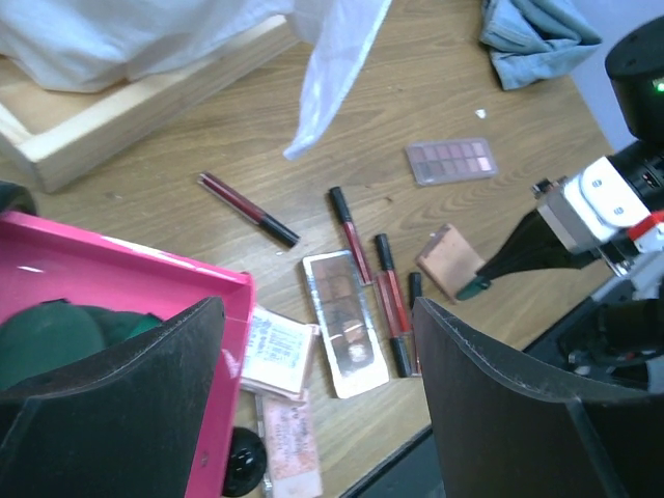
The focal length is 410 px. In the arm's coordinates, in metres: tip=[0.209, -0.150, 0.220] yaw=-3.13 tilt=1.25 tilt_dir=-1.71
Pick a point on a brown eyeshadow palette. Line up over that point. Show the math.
Brown eyeshadow palette: pixel (443, 161)
Going straight down, the gripper lands at: (226, 357)
Gap right in the picture ≈ 0.237 m
Gap up in the picture ≈ 0.238 m
Picture right, in the arm's axes = (cos(yaw), sin(yaw)) = (cos(-3.13), sin(-3.13)) = (-1.000, -0.012)
Picture up, in the arm's axes = (-sin(yaw), cos(yaw)) = (0.012, -1.000)
Move = gap right × picture right + gap up × picture up = 0.237 × (-1.000, -0.012) + 0.238 × (0.012, -1.000) = (-0.234, -0.241) m
Target = tip + move = (0.209, -0.150) + (-0.234, -0.241) = (-0.025, -0.391) m
Length of the move = √((-0.234)² + (-0.241)²) = 0.336 m
Lined up before the move (within 0.02 m)? 0.336 ≥ 0.02, so no
